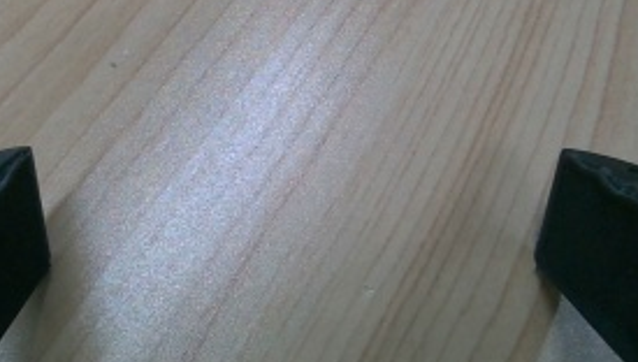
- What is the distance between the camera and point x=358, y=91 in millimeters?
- Approximately 113 mm.
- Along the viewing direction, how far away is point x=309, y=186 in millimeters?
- Approximately 103 mm.
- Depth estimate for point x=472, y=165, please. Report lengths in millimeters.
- Approximately 109 mm.
